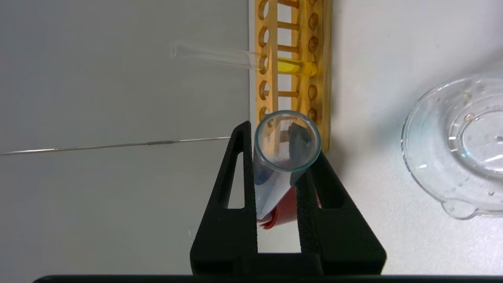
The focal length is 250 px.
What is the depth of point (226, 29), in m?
0.48
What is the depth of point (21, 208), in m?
0.36
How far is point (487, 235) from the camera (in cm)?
19.0
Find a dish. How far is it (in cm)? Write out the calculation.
Location: (460, 146)
Edges: (451, 80), (451, 216)
Size in pixels = 216 - 80 = 136 px
Actual size ≈ 10.8 cm
Depth = focal length × actual size / size in pixels = 250 × 10.8 / 136 = 19.9 cm
